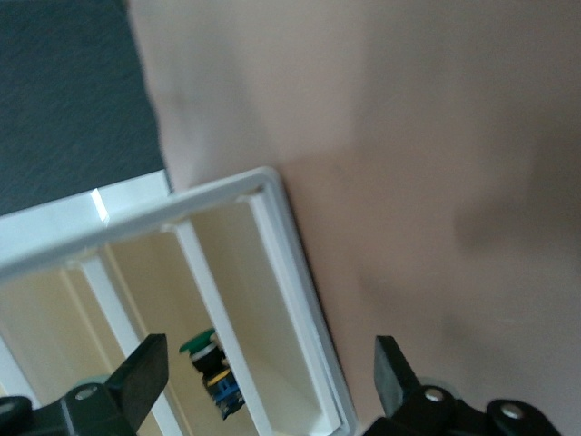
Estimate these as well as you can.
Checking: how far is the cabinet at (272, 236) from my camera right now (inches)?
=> Around 12.2 in.
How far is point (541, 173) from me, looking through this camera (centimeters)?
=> I'd say 13.0 cm.
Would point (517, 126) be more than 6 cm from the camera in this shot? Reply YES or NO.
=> YES
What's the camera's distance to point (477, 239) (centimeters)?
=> The camera is 16.3 cm from point (477, 239).
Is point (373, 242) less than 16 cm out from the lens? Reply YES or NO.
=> NO
